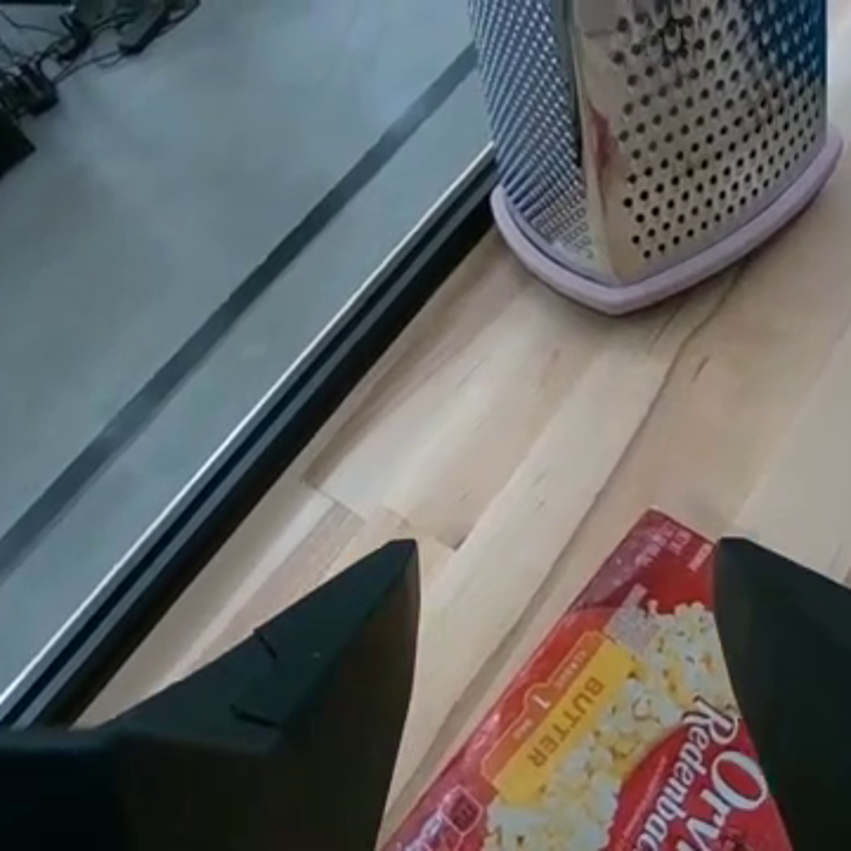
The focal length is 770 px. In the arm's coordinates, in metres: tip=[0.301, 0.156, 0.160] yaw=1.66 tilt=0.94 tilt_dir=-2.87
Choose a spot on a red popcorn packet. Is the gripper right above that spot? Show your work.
Red popcorn packet: at (603, 722)
Where the gripper would land: (660, 757)
Gap right in the picture ≈ -0.017 m
Gap up in the picture ≈ 0.012 m
Picture right, in the arm's axes = (cos(yaw), sin(yaw)) = (cos(1.66), sin(1.66)) = (-0.089, 0.996)
Picture up, in the arm's axes = (-sin(yaw), cos(yaw)) = (-0.996, -0.089)
Move = gap right × picture right + gap up × picture up = -0.017 × (-0.089, 0.996) + 0.012 × (-0.996, -0.089) = (-0.010, -0.018) m
Goal = tip + move = (0.301, 0.156) + (-0.010, -0.018) = (0.291, 0.138) m
Length of the move = √((-0.010)² + (-0.018)²) = 0.021 m
Lined up (within 0.02 m)? 0.021 ≥ 0.02, so no
